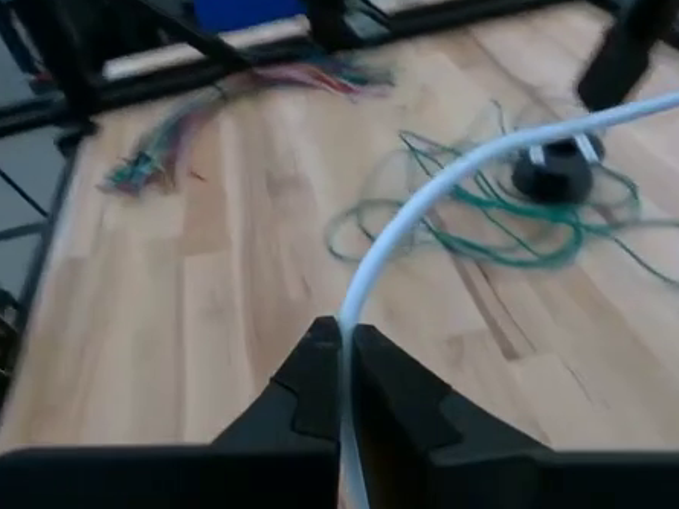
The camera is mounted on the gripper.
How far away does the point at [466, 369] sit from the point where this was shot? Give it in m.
0.337
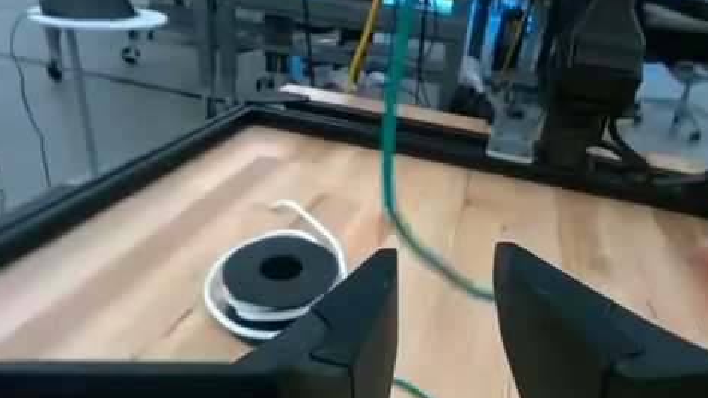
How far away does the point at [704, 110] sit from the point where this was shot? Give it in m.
3.623
